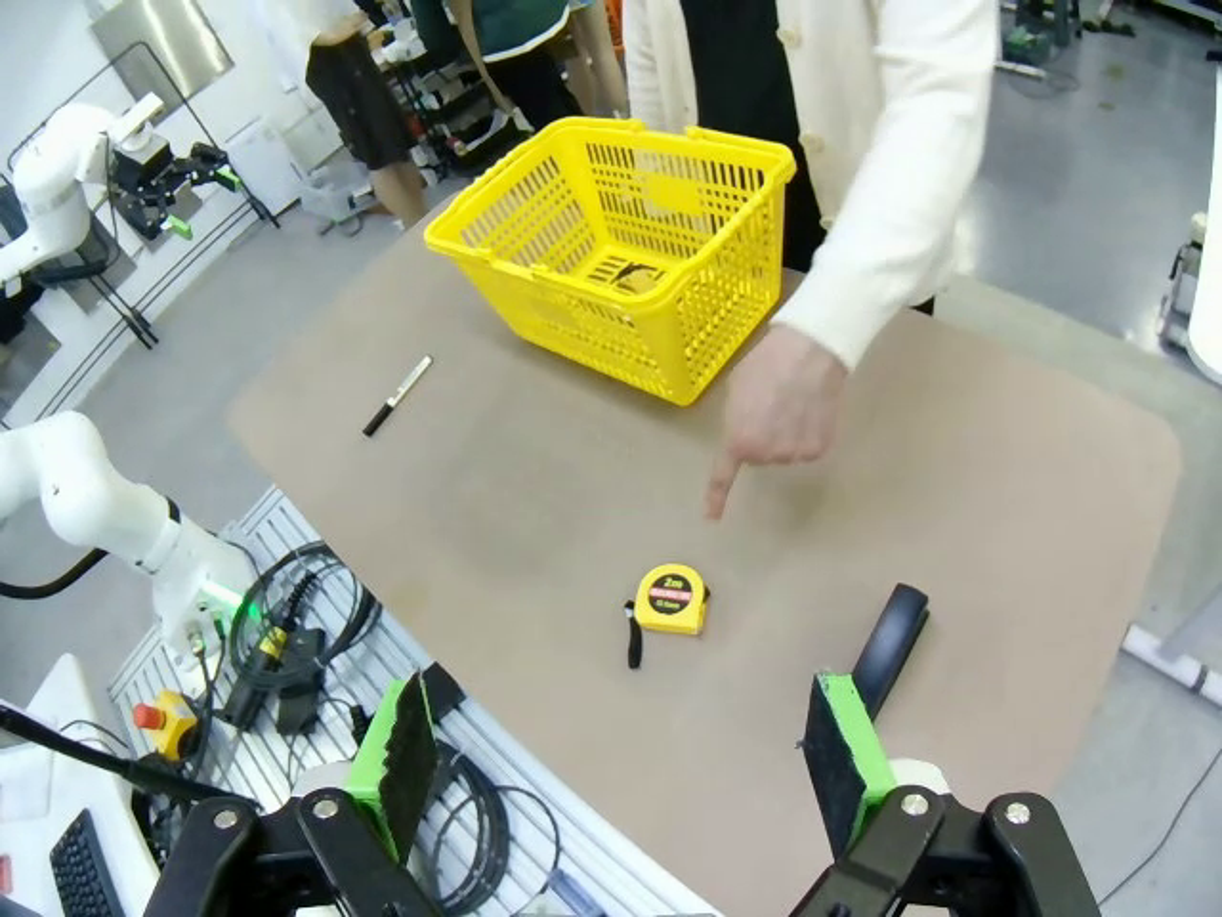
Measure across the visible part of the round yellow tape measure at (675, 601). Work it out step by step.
True size ≈ 7.2 cm
Edges: (631, 625), (705, 586)
Size in the image = √((705 - 631)² + (625 - 586)²) = 84 px
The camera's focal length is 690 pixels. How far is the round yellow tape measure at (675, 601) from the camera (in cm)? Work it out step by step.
Depth = focal length × true size / size in the image = 690 × 7.2 / 84 = 59.1 cm
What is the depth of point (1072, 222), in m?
1.87
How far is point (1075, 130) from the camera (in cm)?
212.7
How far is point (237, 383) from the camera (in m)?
2.75
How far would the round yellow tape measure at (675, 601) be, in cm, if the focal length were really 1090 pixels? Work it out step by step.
Depth = focal length × true size / size in the image = 1090 × 7.2 / 84 = 93.4 cm
